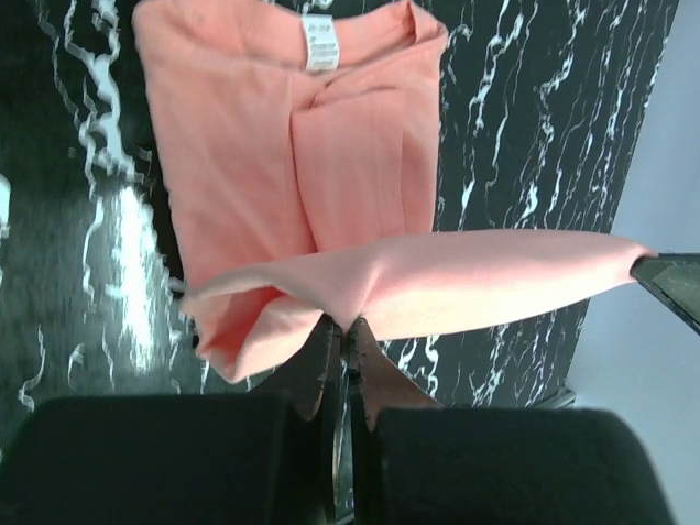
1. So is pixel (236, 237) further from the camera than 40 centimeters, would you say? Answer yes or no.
No.
